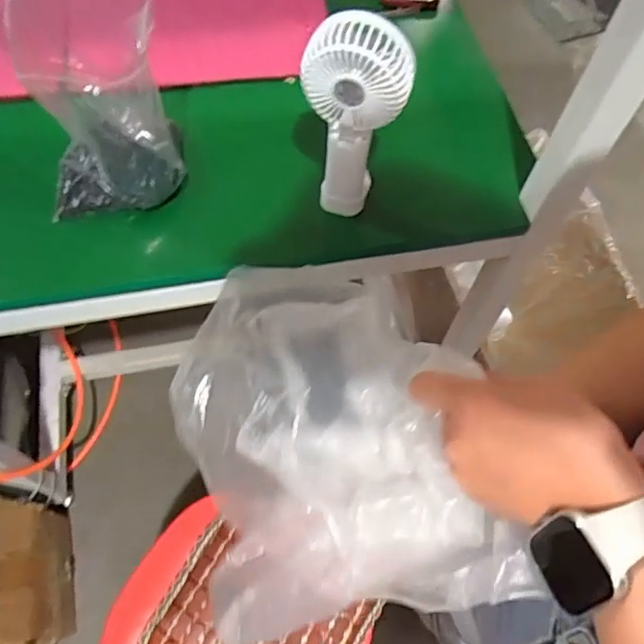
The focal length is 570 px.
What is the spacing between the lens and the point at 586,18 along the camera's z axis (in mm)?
2042

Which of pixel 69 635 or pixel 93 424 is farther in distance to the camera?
pixel 93 424

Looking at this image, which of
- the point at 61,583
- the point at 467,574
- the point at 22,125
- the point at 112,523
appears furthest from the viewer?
the point at 112,523

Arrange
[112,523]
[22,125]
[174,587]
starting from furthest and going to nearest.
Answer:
[112,523] > [174,587] > [22,125]

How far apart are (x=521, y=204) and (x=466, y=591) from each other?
1.410 feet

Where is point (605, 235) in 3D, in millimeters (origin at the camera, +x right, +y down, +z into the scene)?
(535, -162, 1064)

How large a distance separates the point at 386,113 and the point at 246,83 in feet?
0.869

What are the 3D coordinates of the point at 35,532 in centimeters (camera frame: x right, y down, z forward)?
(-49.5, 36.2, 97.6)

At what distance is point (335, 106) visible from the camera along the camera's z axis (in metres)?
0.470

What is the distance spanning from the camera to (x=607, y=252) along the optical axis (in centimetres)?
107.3

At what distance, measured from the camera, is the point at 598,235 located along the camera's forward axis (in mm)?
1076

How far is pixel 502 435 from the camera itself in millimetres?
270

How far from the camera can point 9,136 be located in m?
0.599

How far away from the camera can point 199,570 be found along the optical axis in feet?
2.250

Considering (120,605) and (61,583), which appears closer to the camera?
(120,605)

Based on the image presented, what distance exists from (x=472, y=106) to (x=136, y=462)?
101.9 cm

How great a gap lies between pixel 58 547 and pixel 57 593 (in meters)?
0.085

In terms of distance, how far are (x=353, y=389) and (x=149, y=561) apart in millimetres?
540

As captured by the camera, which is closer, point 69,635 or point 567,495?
point 567,495

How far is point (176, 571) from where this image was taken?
2.388ft

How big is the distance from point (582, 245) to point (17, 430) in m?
1.301

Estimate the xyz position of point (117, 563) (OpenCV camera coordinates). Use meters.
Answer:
(-0.432, 0.512, 1.194)

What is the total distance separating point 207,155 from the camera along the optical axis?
0.614 m
